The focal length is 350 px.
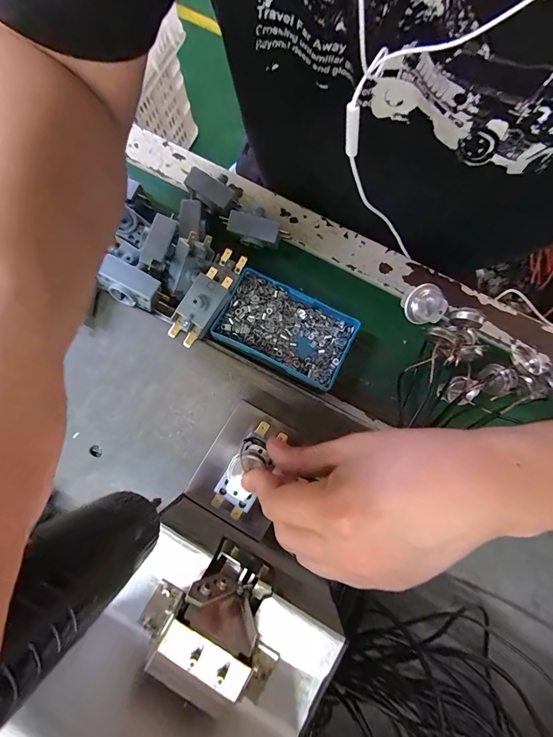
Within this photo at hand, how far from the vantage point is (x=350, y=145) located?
0.217 m

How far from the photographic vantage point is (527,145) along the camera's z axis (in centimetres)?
20.9

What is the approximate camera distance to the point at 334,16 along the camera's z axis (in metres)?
0.195

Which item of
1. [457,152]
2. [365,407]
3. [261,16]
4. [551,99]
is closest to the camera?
[551,99]

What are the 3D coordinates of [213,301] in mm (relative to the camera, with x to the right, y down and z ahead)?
(-51, -55, 284)

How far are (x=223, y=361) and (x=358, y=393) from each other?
0.426 feet

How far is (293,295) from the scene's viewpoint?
12.26 inches

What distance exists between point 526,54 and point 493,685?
39.3 centimetres

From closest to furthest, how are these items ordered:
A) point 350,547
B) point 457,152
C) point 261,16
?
point 350,547, point 261,16, point 457,152

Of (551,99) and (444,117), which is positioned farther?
(444,117)

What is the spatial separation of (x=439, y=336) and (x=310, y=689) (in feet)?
0.806

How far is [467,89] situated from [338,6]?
8.4cm

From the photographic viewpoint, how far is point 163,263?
0.299m

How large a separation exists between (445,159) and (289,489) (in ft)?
0.972

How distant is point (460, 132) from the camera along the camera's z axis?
221 millimetres

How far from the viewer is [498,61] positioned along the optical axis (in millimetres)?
177

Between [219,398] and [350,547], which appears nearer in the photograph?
[350,547]

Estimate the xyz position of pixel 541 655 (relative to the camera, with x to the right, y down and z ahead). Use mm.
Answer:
(194, 211, 255)

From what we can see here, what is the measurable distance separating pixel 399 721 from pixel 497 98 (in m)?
0.348

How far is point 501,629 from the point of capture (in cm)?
25.6

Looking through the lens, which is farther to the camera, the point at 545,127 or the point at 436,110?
the point at 436,110

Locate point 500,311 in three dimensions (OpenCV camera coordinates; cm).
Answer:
(21.2, -5.4, 32.8)

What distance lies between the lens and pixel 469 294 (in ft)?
1.077
